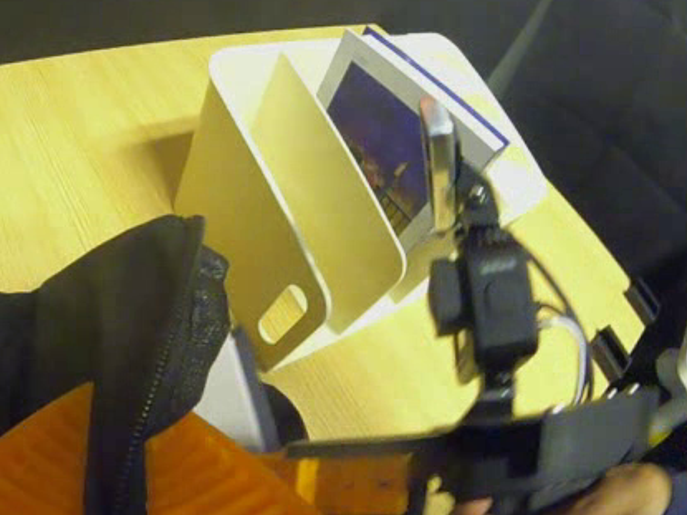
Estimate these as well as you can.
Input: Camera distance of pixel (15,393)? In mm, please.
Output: 281
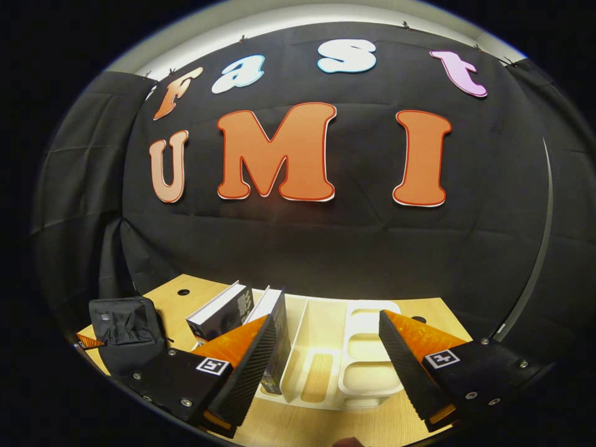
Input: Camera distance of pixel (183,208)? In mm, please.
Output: 678
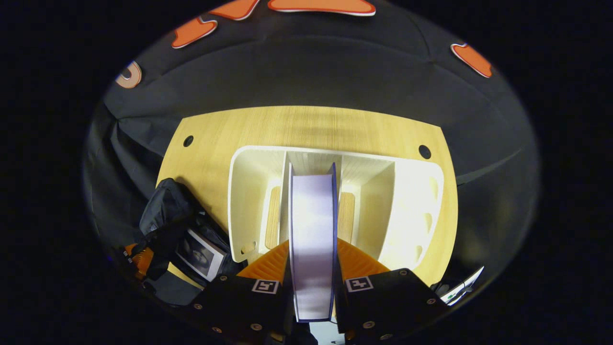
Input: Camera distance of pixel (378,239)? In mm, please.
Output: 229
